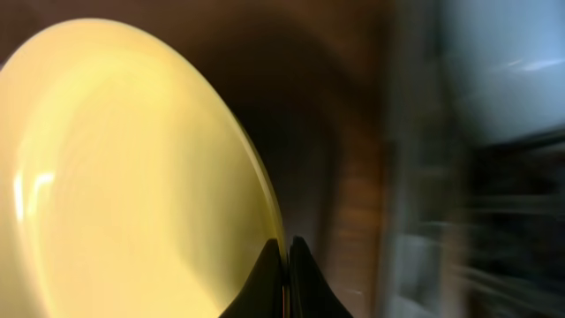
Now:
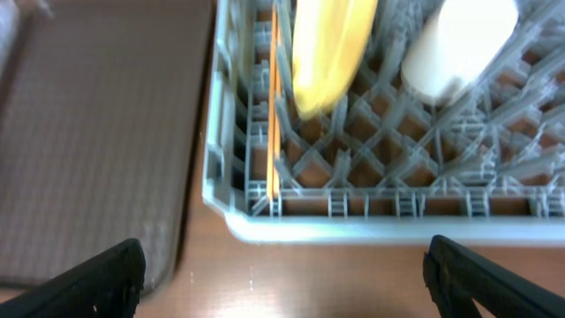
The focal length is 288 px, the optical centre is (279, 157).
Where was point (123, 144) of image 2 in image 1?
out of view
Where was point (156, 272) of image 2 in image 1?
out of view
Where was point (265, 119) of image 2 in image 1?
out of view
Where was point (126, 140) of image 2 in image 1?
out of view
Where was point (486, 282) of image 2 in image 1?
on the gripper
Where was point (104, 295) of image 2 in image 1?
on the gripper
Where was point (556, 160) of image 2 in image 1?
out of view
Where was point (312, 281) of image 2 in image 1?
out of view
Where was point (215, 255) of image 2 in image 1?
out of view
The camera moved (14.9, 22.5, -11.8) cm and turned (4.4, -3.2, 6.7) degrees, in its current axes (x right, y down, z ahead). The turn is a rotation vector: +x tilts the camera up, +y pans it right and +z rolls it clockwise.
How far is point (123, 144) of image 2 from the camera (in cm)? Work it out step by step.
Same point in image 1: out of view, so can't triangulate
Estimated depth: about 35.5 cm
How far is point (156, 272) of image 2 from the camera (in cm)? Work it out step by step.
Same point in image 1: out of view, so can't triangulate
Estimated depth: about 31.0 cm
